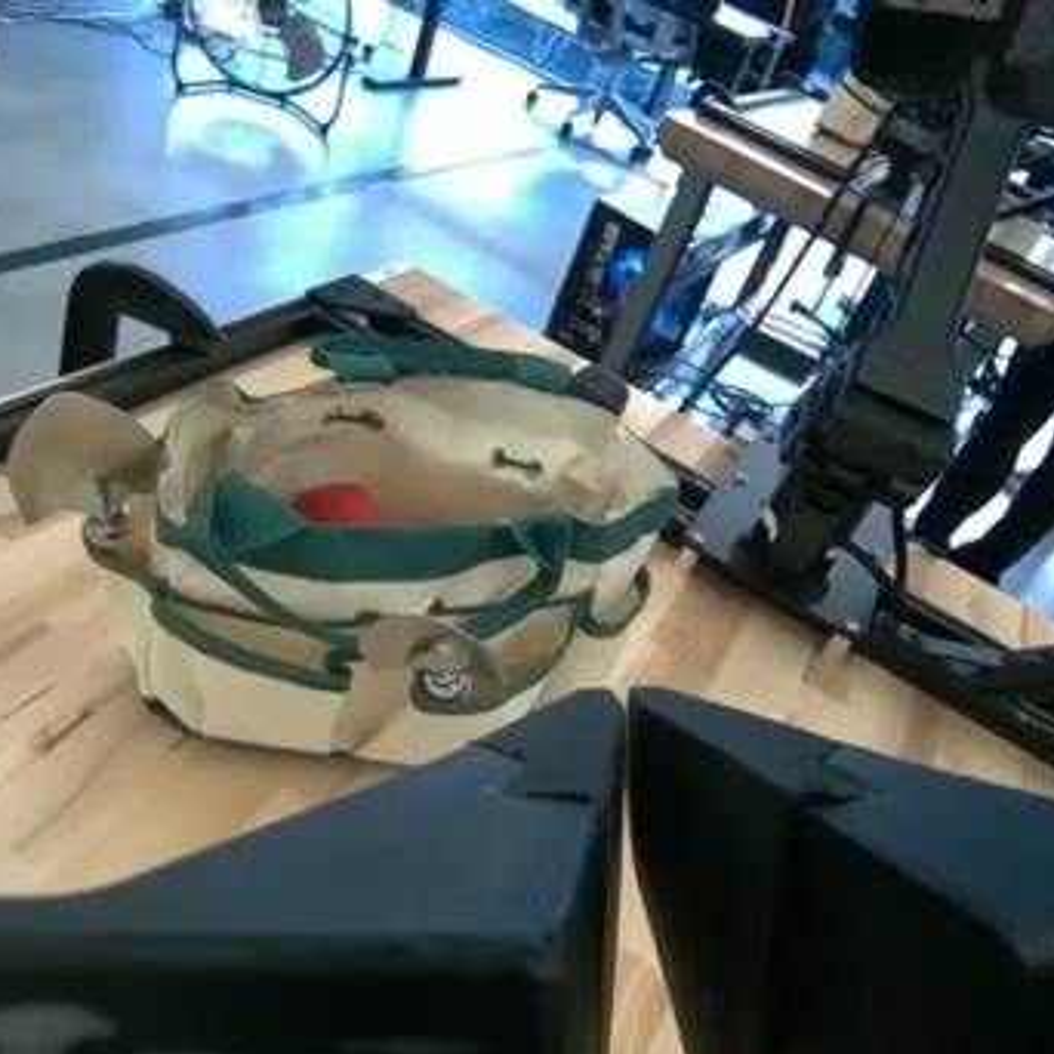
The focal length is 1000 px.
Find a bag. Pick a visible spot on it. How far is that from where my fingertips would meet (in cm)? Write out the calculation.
Where the fingertips would meet: pixel (625, 739), depth ≈ 11.0 cm
Bag: pixel (365, 642), depth ≈ 34.7 cm
Forward = object depth − fingertip depth = 34.7 − 11.0 = 23.7 cm
Right of the fingertips ≈ -6.8 cm
Down from the fingertips ≈ 0.8 cm
Distance = √(forward² + right² + down²) = √(23.7² + (-6.8)² + 0.8²) = 24.7 cm
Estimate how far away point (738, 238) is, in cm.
262.8
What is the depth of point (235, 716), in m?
0.38
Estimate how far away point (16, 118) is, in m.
2.80
